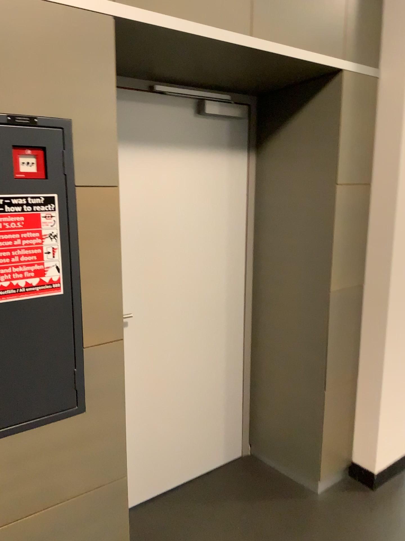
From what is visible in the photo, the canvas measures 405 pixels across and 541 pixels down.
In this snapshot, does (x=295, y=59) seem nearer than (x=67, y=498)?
No

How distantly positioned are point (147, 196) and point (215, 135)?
0.48 metres

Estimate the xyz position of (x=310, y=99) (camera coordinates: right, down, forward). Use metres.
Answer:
(0.51, -0.77, 2.10)

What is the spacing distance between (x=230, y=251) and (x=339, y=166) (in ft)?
2.27

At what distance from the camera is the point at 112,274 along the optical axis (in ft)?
4.73

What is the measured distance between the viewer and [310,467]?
7.68 feet

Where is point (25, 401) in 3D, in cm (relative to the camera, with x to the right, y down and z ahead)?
(-52, 41, 133)

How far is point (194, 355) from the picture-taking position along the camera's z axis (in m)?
2.34

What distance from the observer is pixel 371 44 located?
204 cm

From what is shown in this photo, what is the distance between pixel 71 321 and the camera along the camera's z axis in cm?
139

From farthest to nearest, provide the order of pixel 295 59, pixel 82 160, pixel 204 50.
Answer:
pixel 295 59 > pixel 204 50 > pixel 82 160

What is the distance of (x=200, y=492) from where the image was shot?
236 cm

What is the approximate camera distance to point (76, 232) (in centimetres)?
135

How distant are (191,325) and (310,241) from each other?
73 cm

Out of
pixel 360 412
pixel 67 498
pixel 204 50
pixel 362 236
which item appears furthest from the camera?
pixel 360 412

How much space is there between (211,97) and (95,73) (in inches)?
35.7

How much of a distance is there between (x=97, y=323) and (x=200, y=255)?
36.0 inches

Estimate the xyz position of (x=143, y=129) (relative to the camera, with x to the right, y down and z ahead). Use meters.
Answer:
(-0.25, -0.59, 1.95)

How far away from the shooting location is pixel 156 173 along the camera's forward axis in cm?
203

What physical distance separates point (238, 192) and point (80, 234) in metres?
1.17

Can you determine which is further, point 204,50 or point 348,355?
point 348,355

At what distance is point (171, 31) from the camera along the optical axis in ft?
4.68
